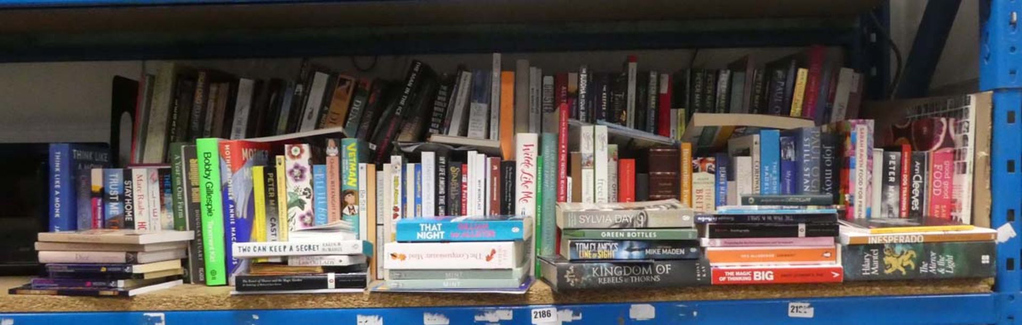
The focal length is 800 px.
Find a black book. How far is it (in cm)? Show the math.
Pixel: (299, 281)
Edges: (235, 283), (366, 279)
Span in pixels = √((366 - 235)² + (283 - 279)²) = 131 px
True span ≈ 19.3 cm
Distance = focal length × true span / span in pixels = 800 × 19.3 / 131 = 117.9 cm
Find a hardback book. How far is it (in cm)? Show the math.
Pixel: (624, 273)
Edges: (542, 273), (709, 273)
Span in pixels = 709 - 542 = 167 px
True span ≈ 24.3 cm
Distance = focal length × true span / span in pixels = 800 × 24.3 / 167 = 116.4 cm
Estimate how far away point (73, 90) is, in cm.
169.4
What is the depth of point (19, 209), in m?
1.382
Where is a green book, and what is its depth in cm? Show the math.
Pixel: (212, 211)
Edges: (206, 138), (217, 284)
Span in pixels = √((217 - 206)² + (284 - 138)²) = 146 px
True span ≈ 22.7 cm
Distance = focal length × true span / span in pixels = 800 × 22.7 / 146 = 124.4 cm
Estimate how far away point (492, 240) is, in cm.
116.0
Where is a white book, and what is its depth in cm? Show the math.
Pixel: (453, 254)
Edges: (381, 256), (525, 252)
Span in pixels = √((525 - 381)² + (256 - 252)²) = 144 px
True span ≈ 20.8 cm
Distance = focal length × true span / span in pixels = 800 × 20.8 / 144 = 115.6 cm
